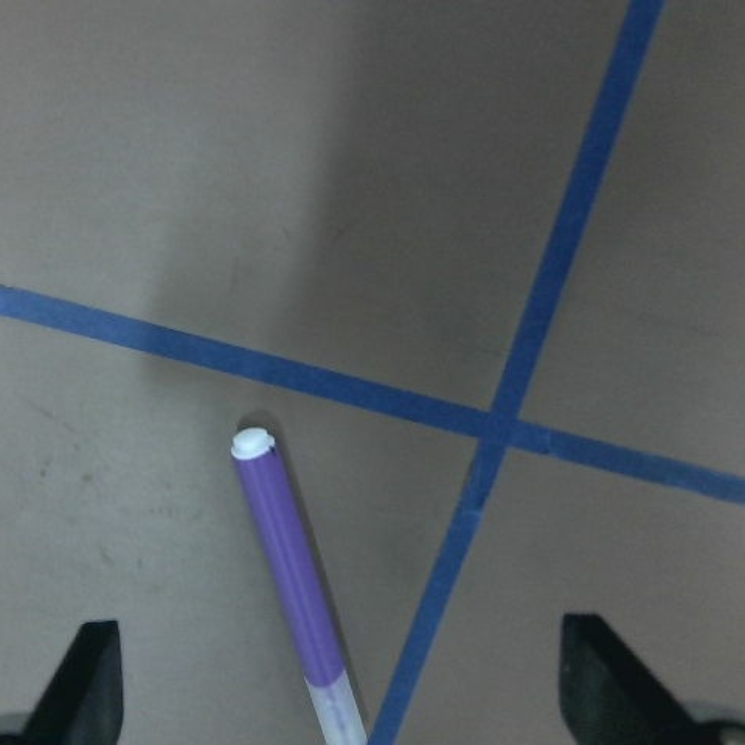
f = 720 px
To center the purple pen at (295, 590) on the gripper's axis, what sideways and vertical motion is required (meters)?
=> left by 0.008; down by 0.029
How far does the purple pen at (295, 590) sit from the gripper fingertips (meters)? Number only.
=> 0.097
